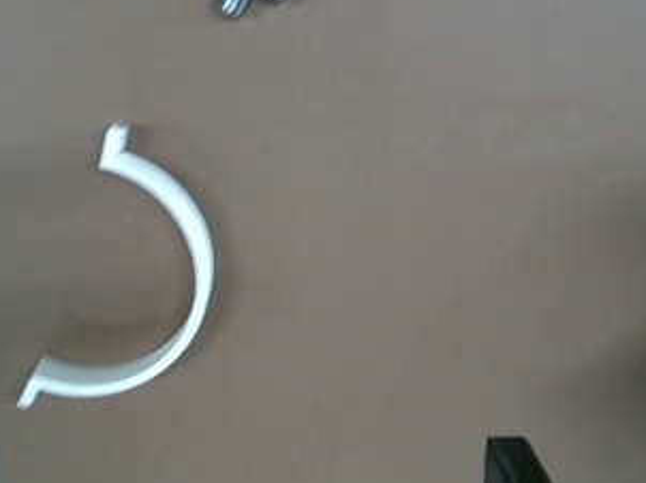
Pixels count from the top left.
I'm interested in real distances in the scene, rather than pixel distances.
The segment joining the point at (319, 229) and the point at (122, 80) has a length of 15.7 cm.
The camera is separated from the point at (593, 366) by 57.6 cm.
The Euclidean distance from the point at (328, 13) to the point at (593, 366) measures 29.6 cm.
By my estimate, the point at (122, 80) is 50.7 cm from the camera.
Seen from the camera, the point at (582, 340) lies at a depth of 57.0 cm.
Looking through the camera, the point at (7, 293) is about 54.4 cm away.
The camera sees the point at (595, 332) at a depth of 56.9 cm.
